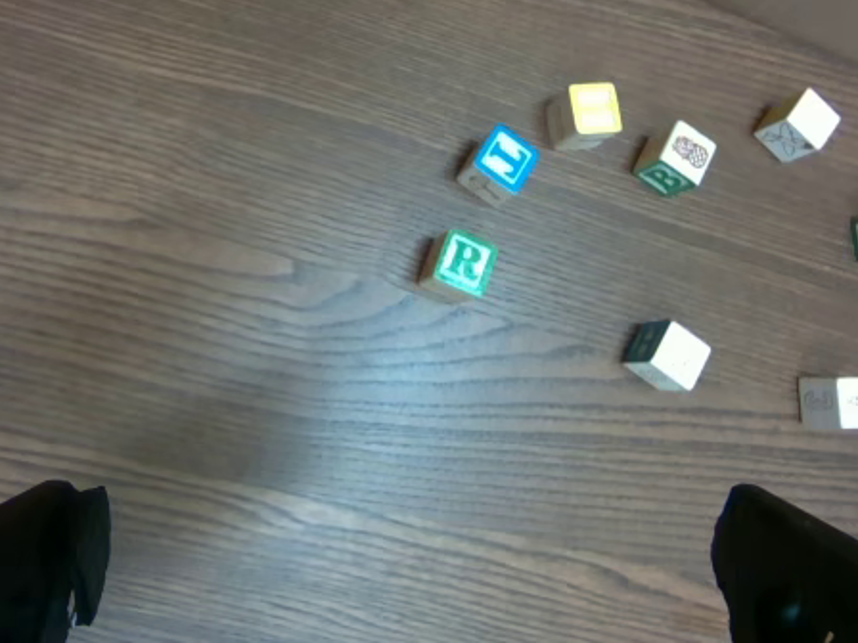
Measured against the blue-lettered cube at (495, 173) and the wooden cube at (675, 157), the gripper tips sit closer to the blue-lettered cube.
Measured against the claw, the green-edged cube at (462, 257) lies right.
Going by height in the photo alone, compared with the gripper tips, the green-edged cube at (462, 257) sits higher.
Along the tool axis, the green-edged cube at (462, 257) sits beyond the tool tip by 23.9 cm.
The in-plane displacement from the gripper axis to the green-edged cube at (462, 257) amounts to 4.2 cm right and 5.4 cm down.
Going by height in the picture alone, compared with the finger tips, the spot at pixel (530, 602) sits lower.
